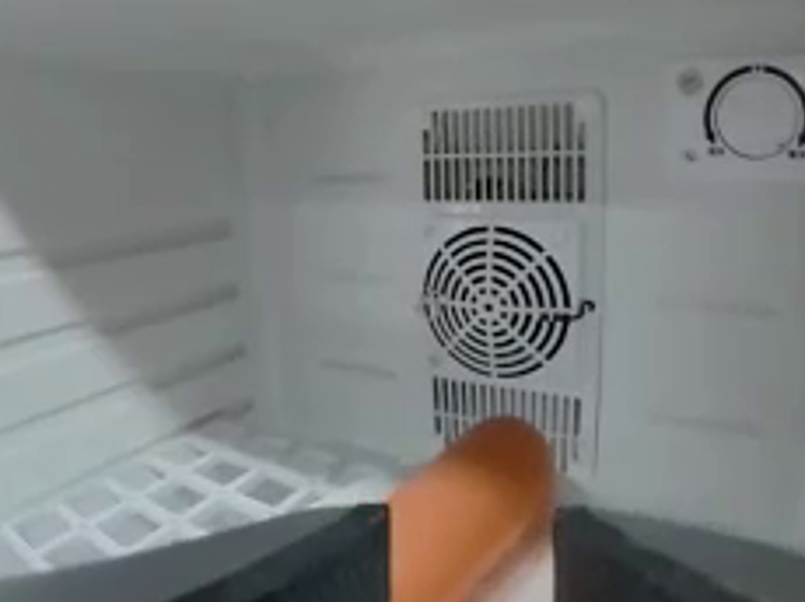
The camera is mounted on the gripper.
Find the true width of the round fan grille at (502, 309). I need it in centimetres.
8.1 cm
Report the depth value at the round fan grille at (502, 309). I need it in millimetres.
263 mm
